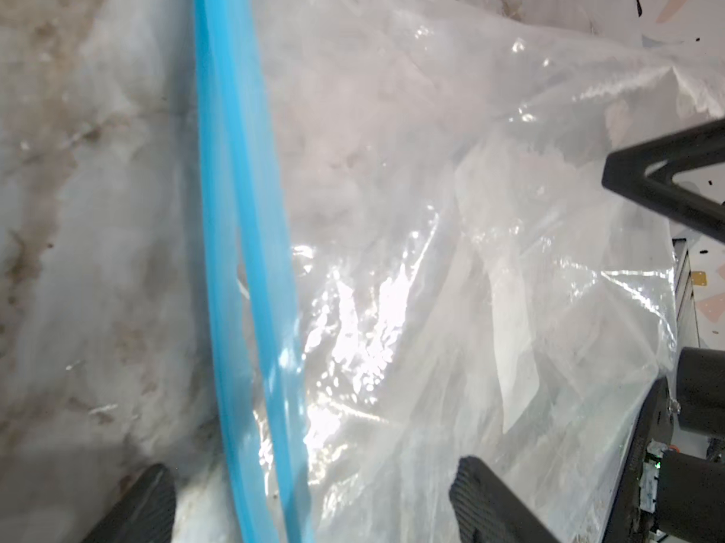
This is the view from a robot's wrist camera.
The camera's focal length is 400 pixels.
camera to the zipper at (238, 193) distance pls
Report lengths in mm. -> ~109 mm
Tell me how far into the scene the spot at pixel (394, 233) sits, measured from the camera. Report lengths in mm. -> ~158 mm
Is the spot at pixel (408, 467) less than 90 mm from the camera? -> No
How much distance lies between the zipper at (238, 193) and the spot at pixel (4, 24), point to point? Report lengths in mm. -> ~59 mm
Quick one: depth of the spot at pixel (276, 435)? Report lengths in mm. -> ~119 mm
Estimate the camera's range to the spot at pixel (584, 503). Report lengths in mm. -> ~304 mm
